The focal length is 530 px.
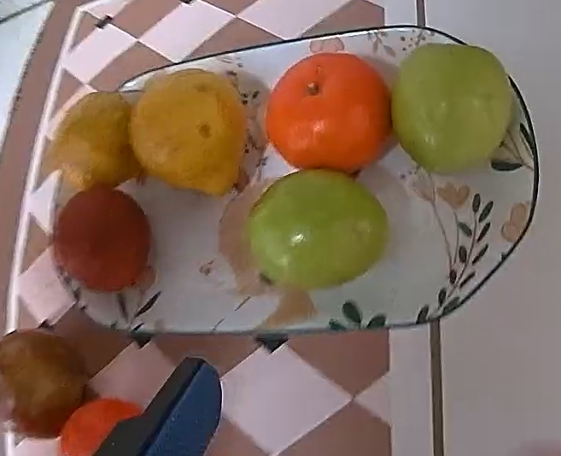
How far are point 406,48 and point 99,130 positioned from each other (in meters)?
0.170

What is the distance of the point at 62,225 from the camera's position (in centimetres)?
26.0

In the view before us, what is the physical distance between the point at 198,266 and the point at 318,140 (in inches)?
3.89

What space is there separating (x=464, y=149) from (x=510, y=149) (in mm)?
33

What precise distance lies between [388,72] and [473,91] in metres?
0.075

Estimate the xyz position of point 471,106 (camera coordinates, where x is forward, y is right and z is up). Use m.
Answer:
(0.204, 0.078, 0.051)

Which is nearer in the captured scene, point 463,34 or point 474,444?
point 474,444

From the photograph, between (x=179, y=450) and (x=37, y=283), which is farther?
(x=37, y=283)

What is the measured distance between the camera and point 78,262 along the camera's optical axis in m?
0.257

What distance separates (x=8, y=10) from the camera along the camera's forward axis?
0.451 m

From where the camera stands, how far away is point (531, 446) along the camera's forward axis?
8.16 inches

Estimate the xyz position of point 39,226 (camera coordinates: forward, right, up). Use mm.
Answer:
(351, -175, 1)

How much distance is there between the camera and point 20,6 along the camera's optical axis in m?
0.448

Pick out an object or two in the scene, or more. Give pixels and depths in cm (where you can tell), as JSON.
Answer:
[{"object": "red-brown apple", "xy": [33, 380], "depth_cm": 26.2}, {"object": "orange", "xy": [96, 423]}, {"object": "patterned glass plate", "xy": [461, 273]}]

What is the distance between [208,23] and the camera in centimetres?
34.7

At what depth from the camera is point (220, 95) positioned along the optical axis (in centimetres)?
24.8

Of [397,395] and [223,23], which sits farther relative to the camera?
[223,23]

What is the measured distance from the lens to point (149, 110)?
0.251 meters
